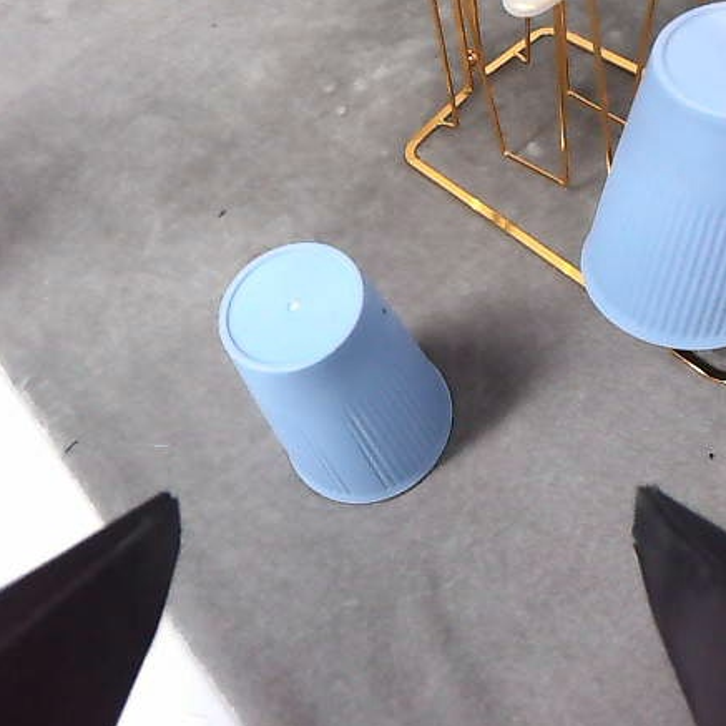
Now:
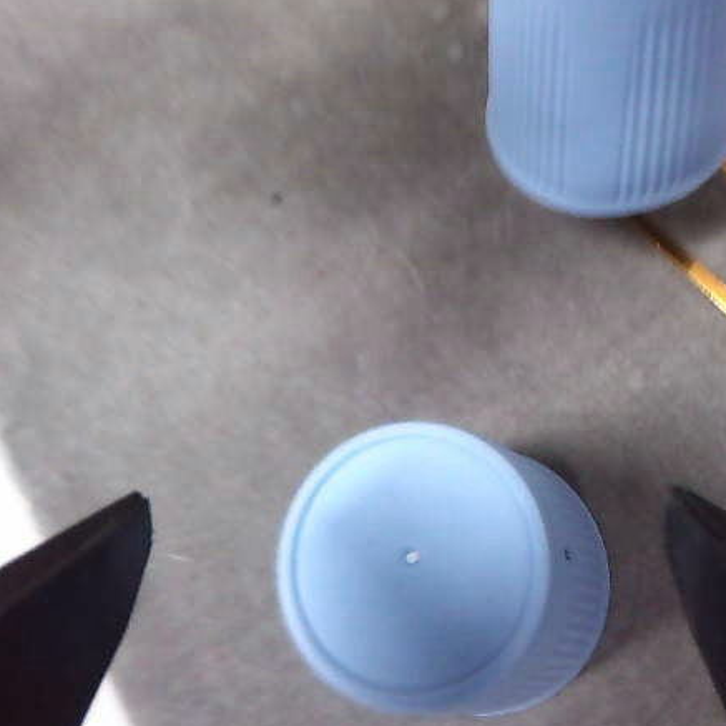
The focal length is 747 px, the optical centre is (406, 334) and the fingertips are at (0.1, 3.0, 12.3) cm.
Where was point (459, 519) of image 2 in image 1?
[319, 285]
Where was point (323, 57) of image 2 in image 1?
[251, 122]
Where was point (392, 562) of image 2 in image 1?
[283, 309]
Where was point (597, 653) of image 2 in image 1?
[447, 450]
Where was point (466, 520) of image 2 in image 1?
[323, 285]
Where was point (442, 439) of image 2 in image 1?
[312, 253]
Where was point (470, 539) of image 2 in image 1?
[325, 292]
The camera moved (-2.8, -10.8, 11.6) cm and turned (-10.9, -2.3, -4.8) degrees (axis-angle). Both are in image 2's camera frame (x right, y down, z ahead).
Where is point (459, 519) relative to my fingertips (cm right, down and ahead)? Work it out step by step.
Same point in image 1: (319, 285)
Lens distortion: small
Without the rotation = (319, 285) rotated by (10.9, 2.3, 4.8) degrees = (358, 133)
Parallax in y = 133 − 519 = -386 px
Pixels from centre = 133 − 334 = -201 px
Depth = (focal length × move down − pixels from centre × move ahead) ÷ parallax = (747 × (-10.8) − (-201) × 11.6) ÷ (-386) = (-8067.6 − (-2331.6)) ÷ (-386) = -5736 ÷ (-386) = 14.9 cm
Right of the camera = (x − centre x) × depth ÷ focal length = (459 − 406) × 14.9 ÷ 747 = 1.1 cm
Down from the camera = (y − centre y) × depth ÷ focal length = (519 − 334) × 14.9 ÷ 747 = 3.7 cm
Offset = (right, down, depth) − fingertips = (1.1, 3.7, 14.9) − (0.1, 3.0, 12.3) = (1.0, 0.7, 2.6) cm
Would the fingertips close on that exact spot? no
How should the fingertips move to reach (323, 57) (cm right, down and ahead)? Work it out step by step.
Same point in image 1: (251, 122)
Lens distortion: small
Without the rotation = (251, 122) rotated by (10.9, 2.3, 4.8) degrees = (297, -52)
Parallax in y = -52 − 57 = -109 px
Pixels from centre = -52 − 334 = -386 px
Depth = (focal length × move down − pixels from centre × move ahead) ÷ parallax = (747 × (-10.8) − (-386) × 11.6) ÷ (-109) = (-8067.6 − (-4477.6)) ÷ (-109) = -3590 ÷ (-109) = 32.9 cm
Right of the camera = (x − centre x) × depth ÷ focal length = (323 − 406) × 32.9 ÷ 747 = -3.7 cm
Down from the camera = (y − centre y) × depth ÷ focal length = (57 − 334) × 32.9 ÷ 747 = -12.2 cm
Offset = (right, down, depth) − fingertips = (-3.7, -12.2, 32.9) − (0.1, 3.0, 12.3) = (-3.8, -15.2, 20.6) cm
Would the fingertips close on that exact spot? no
